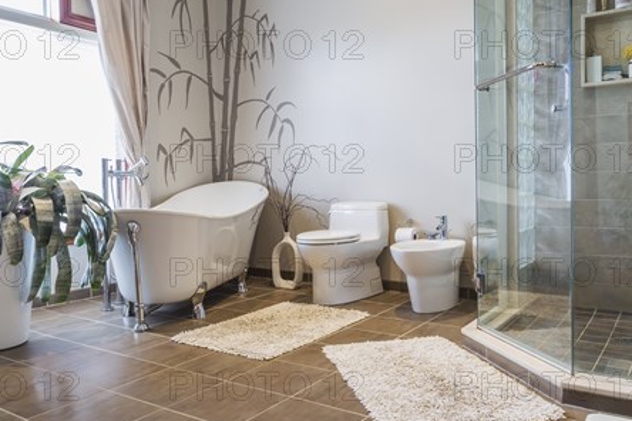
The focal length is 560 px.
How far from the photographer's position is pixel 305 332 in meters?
2.99

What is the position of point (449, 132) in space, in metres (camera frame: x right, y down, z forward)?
(0.88, -0.51, 3.68)

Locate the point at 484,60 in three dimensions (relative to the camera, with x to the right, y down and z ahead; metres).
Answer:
(0.92, -0.82, 3.05)

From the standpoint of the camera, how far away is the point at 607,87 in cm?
323

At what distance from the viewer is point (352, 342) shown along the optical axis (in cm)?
282

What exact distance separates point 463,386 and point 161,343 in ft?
4.99

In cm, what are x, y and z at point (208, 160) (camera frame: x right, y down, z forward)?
(-94, -44, 484)

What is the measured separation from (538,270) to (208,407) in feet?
5.65

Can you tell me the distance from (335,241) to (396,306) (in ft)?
1.85

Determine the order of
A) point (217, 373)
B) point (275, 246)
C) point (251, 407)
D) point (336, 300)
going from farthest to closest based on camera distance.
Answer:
point (275, 246)
point (336, 300)
point (217, 373)
point (251, 407)

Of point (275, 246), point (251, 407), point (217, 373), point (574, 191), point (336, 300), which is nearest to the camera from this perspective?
point (251, 407)

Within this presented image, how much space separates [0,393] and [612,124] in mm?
3364

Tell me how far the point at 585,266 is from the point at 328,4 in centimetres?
257

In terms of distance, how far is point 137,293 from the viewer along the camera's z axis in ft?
10.3

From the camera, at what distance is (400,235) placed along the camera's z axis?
146 inches

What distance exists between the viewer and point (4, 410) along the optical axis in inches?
81.3

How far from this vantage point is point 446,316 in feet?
10.7

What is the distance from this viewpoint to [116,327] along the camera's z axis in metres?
3.18

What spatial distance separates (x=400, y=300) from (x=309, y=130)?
1527 millimetres

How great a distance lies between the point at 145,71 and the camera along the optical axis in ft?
13.7

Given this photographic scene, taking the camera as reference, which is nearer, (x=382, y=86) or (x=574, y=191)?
(x=574, y=191)

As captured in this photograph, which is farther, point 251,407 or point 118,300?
point 118,300

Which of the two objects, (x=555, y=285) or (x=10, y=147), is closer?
(x=555, y=285)
